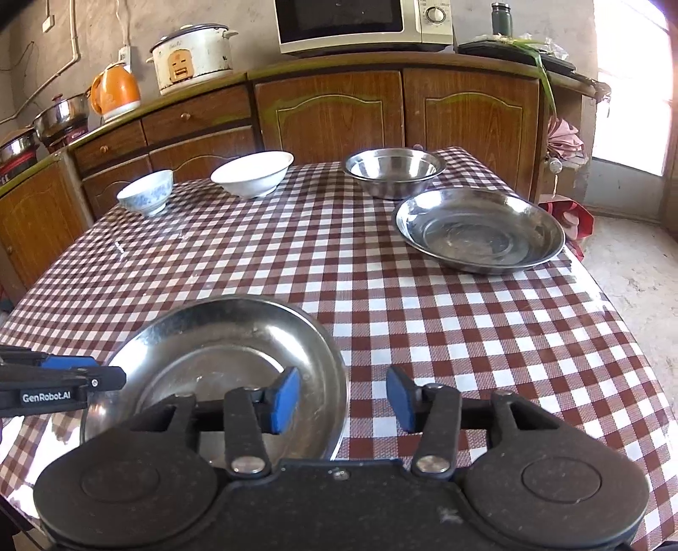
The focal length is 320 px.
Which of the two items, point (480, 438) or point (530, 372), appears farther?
point (530, 372)

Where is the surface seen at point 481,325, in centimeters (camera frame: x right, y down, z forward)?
(12.2, 2.4, 25.5)

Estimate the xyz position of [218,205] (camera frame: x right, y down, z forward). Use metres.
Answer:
(-0.222, -0.168, 0.531)

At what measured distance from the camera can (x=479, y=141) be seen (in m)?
0.697

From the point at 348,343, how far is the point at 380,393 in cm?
5.4

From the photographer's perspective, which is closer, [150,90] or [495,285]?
[495,285]

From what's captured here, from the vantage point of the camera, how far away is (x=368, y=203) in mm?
473

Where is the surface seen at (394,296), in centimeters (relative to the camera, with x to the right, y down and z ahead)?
(5.1, -0.1, 29.6)

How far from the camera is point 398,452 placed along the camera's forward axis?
0.597ft

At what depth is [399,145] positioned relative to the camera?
0.734m

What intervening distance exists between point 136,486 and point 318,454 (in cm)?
13.8

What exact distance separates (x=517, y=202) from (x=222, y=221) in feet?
1.471

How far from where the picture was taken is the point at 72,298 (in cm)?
36.6

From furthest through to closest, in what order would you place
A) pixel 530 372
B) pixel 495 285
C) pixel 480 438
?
pixel 495 285 > pixel 530 372 > pixel 480 438

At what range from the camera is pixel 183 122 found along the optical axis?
0.735m

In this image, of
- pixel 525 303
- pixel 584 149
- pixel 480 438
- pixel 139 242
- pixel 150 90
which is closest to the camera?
pixel 480 438

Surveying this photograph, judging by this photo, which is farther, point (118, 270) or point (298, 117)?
point (298, 117)

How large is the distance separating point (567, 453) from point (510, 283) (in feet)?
0.901

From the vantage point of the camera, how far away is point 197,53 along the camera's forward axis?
0.691 m

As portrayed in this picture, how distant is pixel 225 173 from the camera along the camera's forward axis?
1.777 ft

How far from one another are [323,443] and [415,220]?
308 millimetres

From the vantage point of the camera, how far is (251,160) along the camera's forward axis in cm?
57.0

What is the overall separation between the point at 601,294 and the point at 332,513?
0.358m
